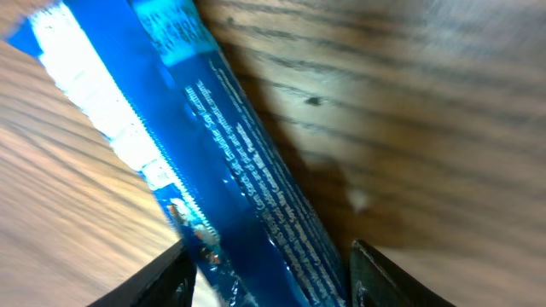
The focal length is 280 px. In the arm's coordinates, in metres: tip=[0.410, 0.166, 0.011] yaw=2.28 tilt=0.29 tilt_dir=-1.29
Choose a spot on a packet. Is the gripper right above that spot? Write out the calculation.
Packet: at (130, 55)
Where the gripper would land: (269, 253)
Gap right in the image ≈ -0.031 m
Gap up in the image ≈ 0.064 m
Image right, in the arm's axes = (cos(yaw), sin(yaw)) = (cos(2.28), sin(2.28)) = (-0.651, 0.759)
Image up, in the arm's axes = (-sin(yaw), cos(yaw)) = (-0.759, -0.651)
Move = gap right × image right + gap up × image up = -0.031 × (-0.651, 0.759) + 0.064 × (-0.759, -0.651) = (-0.028, -0.065) m
New position = tip + move = (0.410, 0.166) + (-0.028, -0.065) = (0.382, 0.101) m
Distance to move = √((-0.028)² + (-0.065)²) = 0.071 m
Lined up (within 0.02 m)? 0.071 ≥ 0.02, so no
